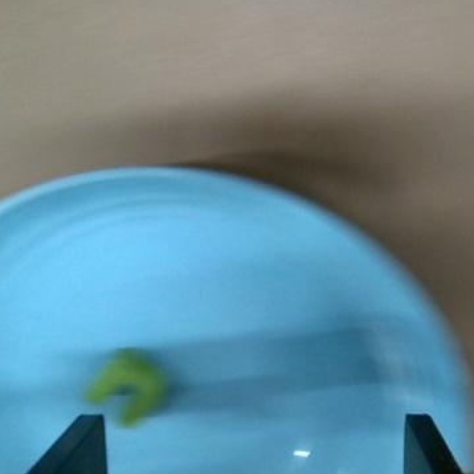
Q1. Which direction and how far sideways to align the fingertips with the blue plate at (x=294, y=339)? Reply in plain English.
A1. Best guess: 1.2 cm right.

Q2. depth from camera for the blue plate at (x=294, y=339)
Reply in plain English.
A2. 17.7 cm from the camera.

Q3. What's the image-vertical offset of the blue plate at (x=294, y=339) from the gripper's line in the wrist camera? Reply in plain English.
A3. Just 2.4 cm up.

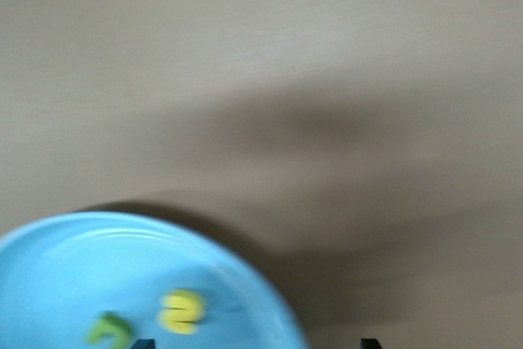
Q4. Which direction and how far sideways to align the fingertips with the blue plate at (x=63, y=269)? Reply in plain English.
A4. Best guess: 11.0 cm left.

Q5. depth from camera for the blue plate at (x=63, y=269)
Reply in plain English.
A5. 19.4 cm from the camera.

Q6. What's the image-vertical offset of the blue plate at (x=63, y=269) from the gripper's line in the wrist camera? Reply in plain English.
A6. Just 2.9 cm up.

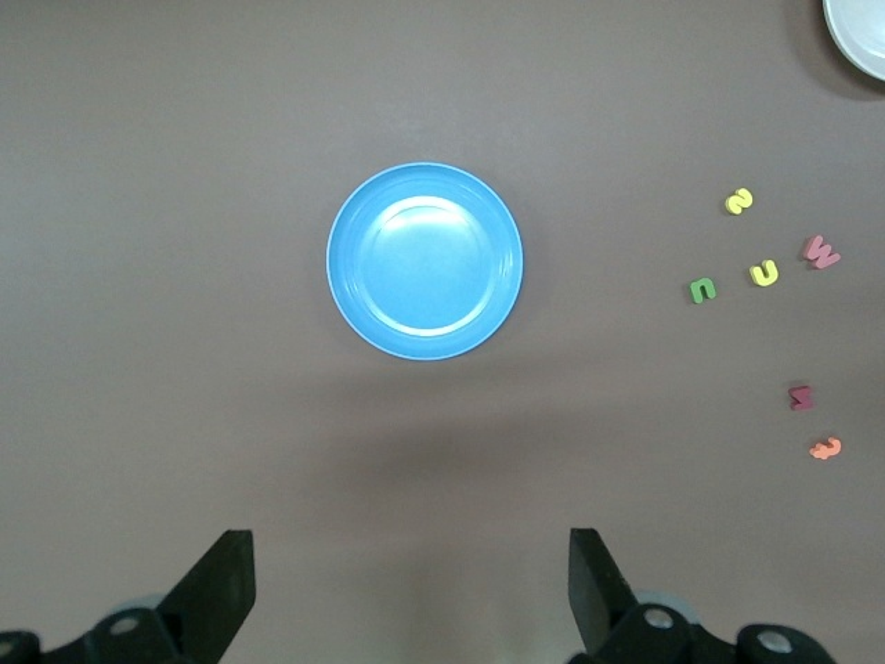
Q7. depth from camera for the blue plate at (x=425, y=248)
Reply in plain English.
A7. 55.3 cm from the camera.

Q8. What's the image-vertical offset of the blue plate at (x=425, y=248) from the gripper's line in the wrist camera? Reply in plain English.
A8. Just 12.0 cm up.

